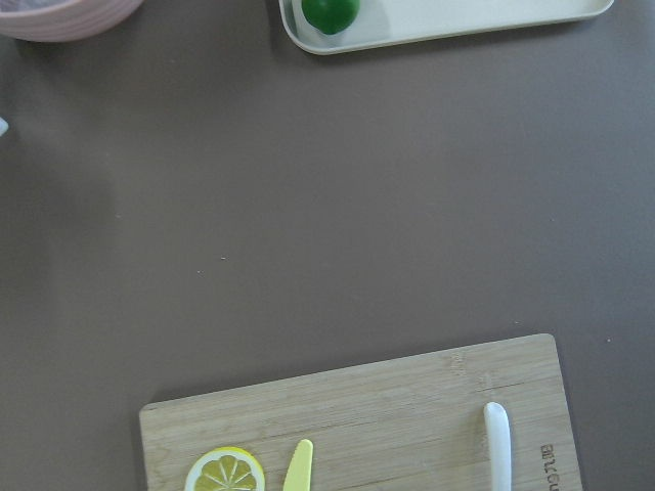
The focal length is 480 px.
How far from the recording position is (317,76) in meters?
0.413

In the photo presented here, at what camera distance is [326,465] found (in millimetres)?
362

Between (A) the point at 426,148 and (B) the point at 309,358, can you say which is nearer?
(B) the point at 309,358

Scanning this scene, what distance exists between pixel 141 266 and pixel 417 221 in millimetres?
230

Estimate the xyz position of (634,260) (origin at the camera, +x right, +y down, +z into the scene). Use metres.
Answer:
(0.268, 0.011, 0.416)

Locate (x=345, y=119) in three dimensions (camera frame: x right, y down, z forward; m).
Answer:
(0.015, -0.112, 0.411)

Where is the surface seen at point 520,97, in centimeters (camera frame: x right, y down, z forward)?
(17.2, -13.5, 42.5)

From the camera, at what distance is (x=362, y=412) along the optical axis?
1.211 ft

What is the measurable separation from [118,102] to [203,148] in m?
0.081

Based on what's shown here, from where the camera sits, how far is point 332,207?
401 mm

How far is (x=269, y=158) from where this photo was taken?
402 mm

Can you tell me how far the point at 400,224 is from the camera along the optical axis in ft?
1.326

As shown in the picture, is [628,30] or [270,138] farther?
[628,30]

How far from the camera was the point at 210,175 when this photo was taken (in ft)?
1.301

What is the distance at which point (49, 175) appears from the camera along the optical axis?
0.387 m

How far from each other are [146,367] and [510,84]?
0.393 m

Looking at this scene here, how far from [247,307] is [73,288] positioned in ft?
0.453

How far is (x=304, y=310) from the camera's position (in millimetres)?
390

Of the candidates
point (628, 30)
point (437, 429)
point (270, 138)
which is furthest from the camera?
point (628, 30)

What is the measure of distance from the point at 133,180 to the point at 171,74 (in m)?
0.097

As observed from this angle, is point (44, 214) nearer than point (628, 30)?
Yes

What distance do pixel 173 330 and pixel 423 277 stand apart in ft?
0.684

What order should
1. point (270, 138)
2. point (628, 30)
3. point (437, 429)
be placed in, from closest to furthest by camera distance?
1. point (437, 429)
2. point (270, 138)
3. point (628, 30)
